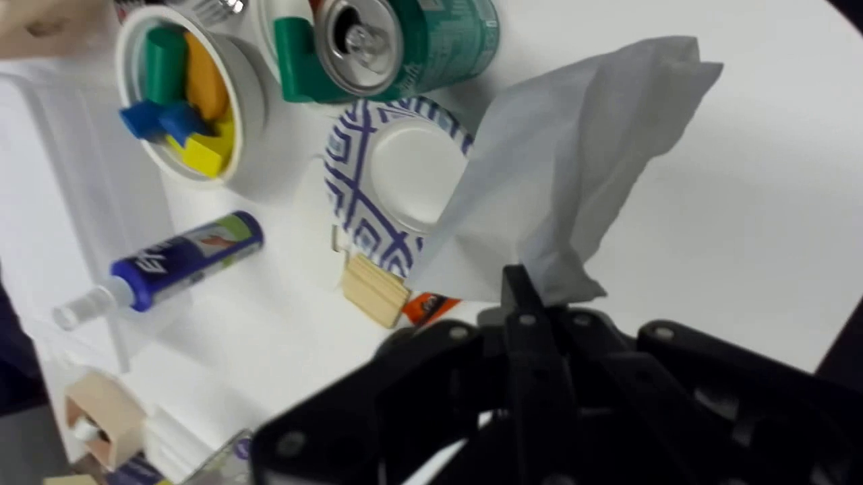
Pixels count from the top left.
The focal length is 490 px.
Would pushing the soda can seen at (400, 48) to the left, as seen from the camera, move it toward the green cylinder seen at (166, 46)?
yes
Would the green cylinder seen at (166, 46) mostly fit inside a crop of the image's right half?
no
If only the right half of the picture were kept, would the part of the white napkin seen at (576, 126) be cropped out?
no
